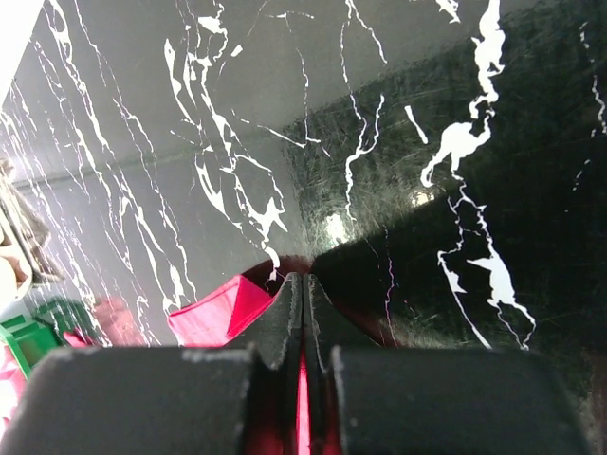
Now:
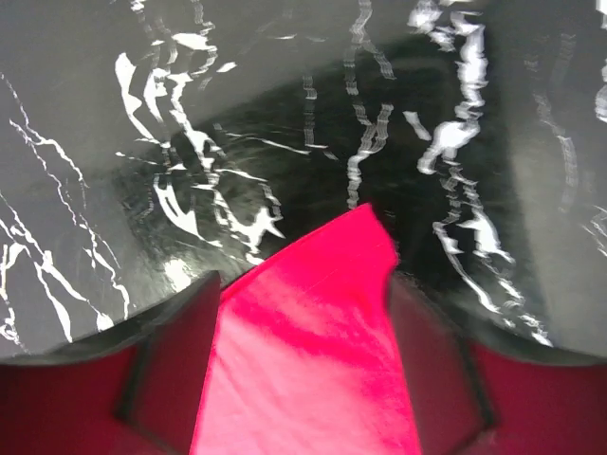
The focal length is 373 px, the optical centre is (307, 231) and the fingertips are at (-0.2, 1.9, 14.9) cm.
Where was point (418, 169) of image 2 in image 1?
[417, 179]
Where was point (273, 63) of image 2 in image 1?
[273, 45]
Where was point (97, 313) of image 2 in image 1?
[169, 264]
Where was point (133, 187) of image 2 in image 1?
[182, 162]
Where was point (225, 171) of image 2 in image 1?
[240, 157]
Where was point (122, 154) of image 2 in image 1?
[173, 132]
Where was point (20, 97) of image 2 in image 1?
[116, 78]
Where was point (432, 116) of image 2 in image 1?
[437, 112]
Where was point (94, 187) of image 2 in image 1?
[160, 159]
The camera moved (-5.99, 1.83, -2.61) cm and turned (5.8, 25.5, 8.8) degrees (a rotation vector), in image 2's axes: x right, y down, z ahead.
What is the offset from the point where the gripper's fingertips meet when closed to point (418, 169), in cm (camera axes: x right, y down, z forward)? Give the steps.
Same point in image 1: (417, 179)
Lens distortion: small
With the camera's turn undone = (417, 179) rotated by (-5.8, -25.5, -8.8) degrees = (242, 215)
Parallax in x = 242 - 418 = -176 px
Pixels from centre = 242 - 307 = -65 px
Depth = (focal length × move right - pixels from centre × move ahead) / parallax = (373 × (-5.99) - (-65) × (-2.61)) / (-176) = (-2234.27 - 169.65) / (-176) = -2403.92 / (-176) = 13.7 cm
Right of the camera = (x - centre x) × depth / focal length = (418 - 307) × 13.7 / 373 = 4.1 cm
Down from the camera = (y - centre y) × depth / focal length = (169 - 231) × 13.7 / 373 = -2.3 cm
Offset = (right, down, depth) - fingertips = (4.1, -2.3, 13.7) - (-0.2, 1.9, 14.9) = (4.3, -4.2, -1.2) cm
If I closed now, would that point be between the fingertips? no
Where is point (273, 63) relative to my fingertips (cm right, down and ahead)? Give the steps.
Same point in image 1: (273, 45)
Lens distortion: small
With the camera's turn undone = (273, 45) rotated by (-5.8, -25.5, -8.8) degrees = (61, 85)
Parallax in x = 61 - 273 = -212 px
Pixels from centre = 61 - 307 = -246 px
Depth = (focal length × move right - pixels from centre × move ahead) / parallax = (373 × (-5.99) - (-246) × (-2.61)) / (-212) = (-2234.27 - 642.06) / (-212) = -2876.33 / (-212) = 13.6 cm
Right of the camera = (x - centre x) × depth / focal length = (273 - 307) × 13.6 / 373 = -1.2 cm
Down from the camera = (y - centre y) × depth / focal length = (63 - 231) × 13.6 / 373 = -6.1 cm
Offset = (right, down, depth) - fingertips = (-1.2, -6.1, 13.6) - (-0.2, 1.9, 14.9) = (-1.0, -8.0, -1.3) cm
If I closed now, would that point be between the fingertips? no
